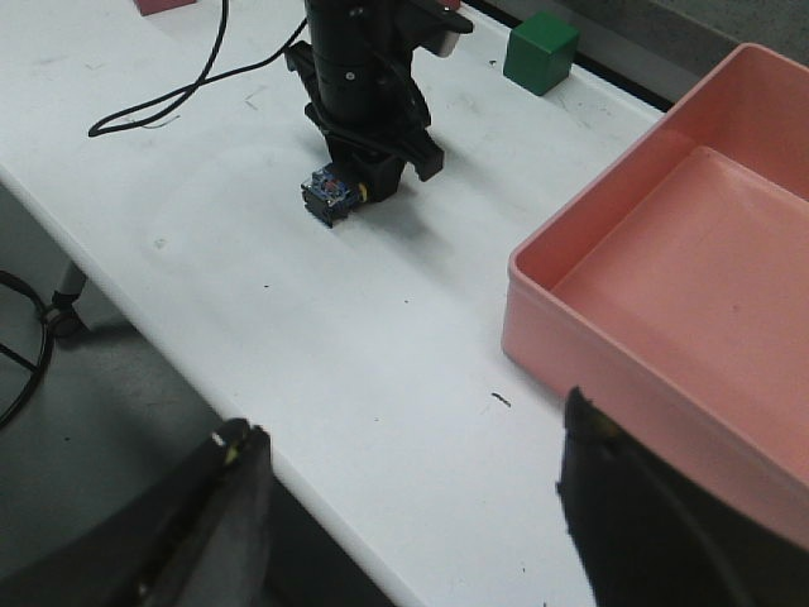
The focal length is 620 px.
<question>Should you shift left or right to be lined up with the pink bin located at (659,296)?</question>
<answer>Right</answer>
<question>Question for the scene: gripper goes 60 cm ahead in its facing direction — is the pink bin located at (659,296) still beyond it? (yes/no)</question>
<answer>No</answer>
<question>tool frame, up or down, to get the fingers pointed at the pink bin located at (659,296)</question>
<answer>Down</answer>
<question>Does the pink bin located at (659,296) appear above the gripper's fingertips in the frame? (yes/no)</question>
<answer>Yes</answer>
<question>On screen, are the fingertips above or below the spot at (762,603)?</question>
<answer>Above</answer>
